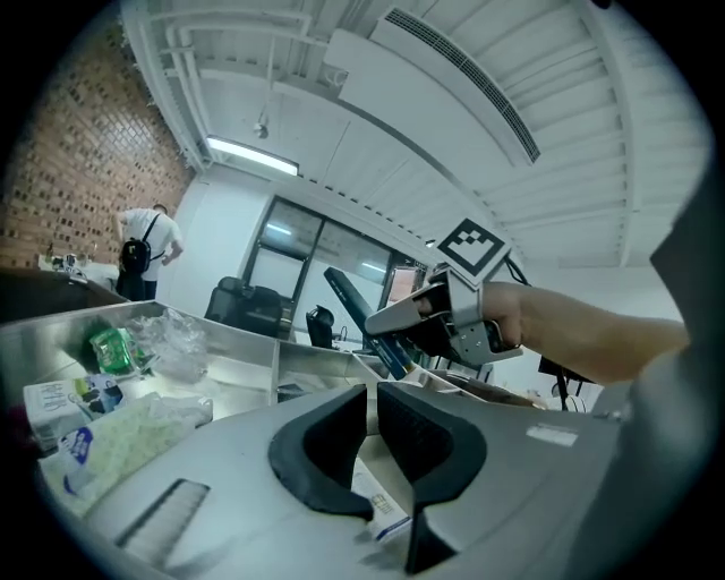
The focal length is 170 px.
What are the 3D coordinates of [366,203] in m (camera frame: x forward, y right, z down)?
(2.618, 0.031, -1.433)

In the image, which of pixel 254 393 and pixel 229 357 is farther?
pixel 229 357

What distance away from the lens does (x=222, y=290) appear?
145.6 cm

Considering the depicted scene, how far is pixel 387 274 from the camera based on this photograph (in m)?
3.449

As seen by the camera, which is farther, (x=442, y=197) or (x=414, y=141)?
(x=442, y=197)

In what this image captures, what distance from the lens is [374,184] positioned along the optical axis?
2115mm

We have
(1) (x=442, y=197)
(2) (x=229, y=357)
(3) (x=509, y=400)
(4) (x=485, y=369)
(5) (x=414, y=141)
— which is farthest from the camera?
(4) (x=485, y=369)

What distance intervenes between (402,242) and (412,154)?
1.951 meters

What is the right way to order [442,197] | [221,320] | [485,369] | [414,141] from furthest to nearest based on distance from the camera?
[485,369] > [442,197] > [221,320] > [414,141]

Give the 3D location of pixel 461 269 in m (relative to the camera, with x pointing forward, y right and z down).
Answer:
(0.154, 0.095, -0.021)

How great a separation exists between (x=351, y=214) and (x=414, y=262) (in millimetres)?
1784

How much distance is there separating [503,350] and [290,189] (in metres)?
3.073

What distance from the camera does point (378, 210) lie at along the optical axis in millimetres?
2714

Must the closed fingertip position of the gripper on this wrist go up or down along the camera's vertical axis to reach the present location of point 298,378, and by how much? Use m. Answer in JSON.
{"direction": "down", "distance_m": 0.161}

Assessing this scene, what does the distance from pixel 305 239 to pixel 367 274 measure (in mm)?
1314

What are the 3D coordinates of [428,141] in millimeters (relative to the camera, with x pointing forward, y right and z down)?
(1055, 511, -1194)

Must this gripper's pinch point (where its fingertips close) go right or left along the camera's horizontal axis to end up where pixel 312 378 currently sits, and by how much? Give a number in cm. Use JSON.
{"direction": "left", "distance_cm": 13.9}

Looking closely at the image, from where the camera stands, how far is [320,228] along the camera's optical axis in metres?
2.854

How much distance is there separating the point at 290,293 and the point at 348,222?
63.90 inches

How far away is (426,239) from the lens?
3.172m

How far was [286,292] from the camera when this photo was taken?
8.922 ft

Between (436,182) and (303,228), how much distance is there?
2176mm

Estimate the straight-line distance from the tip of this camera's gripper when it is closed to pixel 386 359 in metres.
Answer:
0.104

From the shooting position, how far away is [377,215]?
285.5 cm

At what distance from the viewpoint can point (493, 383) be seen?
2425 millimetres

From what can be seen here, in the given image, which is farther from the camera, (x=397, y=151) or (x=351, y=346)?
(x=351, y=346)

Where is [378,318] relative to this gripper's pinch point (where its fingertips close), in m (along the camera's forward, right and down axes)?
(0.096, 0.010, -0.019)
